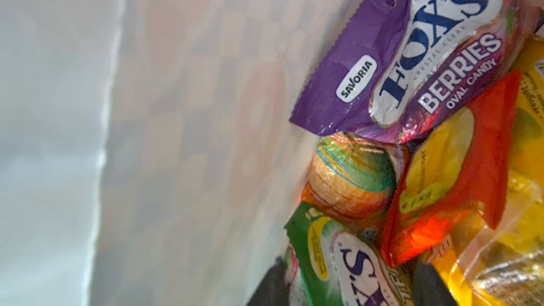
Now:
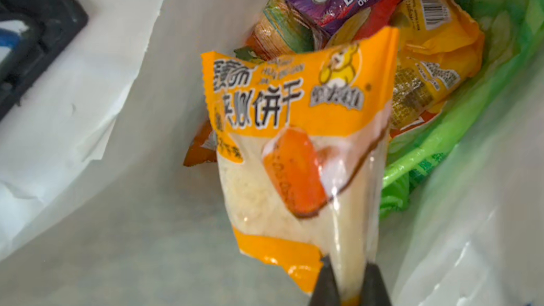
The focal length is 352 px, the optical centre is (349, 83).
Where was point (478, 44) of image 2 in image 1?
out of view
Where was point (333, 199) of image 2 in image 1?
out of view
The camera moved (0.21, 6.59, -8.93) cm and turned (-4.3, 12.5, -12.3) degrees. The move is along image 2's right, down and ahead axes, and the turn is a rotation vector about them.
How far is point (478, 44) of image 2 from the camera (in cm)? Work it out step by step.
In image 1: out of view, so can't triangulate
Depth ≈ 26.1 cm
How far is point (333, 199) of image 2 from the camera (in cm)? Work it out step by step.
In image 1: out of view, so can't triangulate
Depth ≈ 8.3 cm
